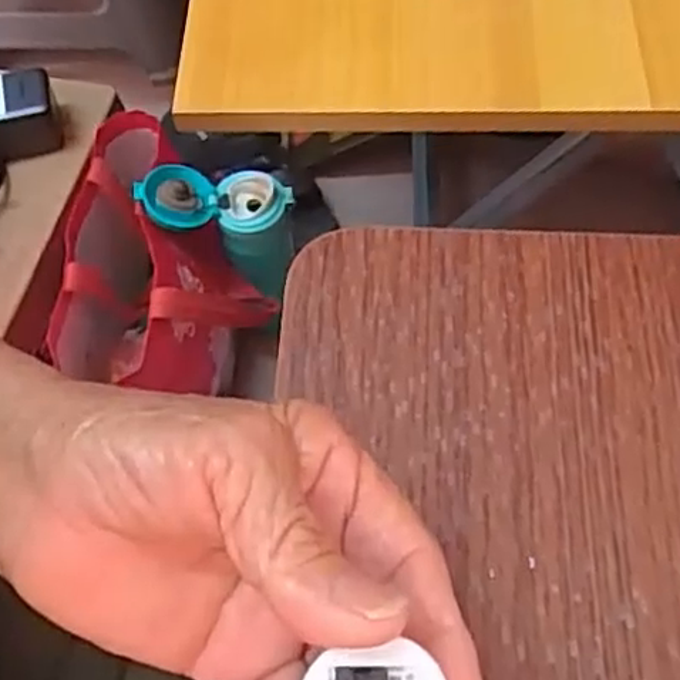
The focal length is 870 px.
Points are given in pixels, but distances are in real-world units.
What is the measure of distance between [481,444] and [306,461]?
0.260 feet

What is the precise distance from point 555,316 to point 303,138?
0.68 m

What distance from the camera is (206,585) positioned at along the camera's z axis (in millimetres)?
235

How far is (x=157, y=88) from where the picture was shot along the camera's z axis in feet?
3.46

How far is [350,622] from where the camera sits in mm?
192

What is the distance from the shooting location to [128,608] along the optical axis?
22.8cm

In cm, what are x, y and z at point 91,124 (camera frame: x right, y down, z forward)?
(-21.5, -18.7, 72.8)

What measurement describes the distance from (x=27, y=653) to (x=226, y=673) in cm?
21.4

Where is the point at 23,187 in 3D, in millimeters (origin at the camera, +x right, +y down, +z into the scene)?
(-272, -132, 726)

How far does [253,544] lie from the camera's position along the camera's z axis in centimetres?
20.3

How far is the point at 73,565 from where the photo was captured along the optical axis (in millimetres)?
222

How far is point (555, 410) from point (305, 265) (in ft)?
0.33

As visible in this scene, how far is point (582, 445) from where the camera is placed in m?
0.29

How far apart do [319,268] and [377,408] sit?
5.7cm

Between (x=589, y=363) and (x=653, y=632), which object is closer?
(x=653, y=632)

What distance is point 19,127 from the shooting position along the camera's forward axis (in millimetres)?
701

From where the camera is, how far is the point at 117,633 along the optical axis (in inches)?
9.13

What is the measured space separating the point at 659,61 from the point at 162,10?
0.62m

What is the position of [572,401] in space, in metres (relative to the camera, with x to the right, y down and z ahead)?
(0.076, 0.019, 0.295)
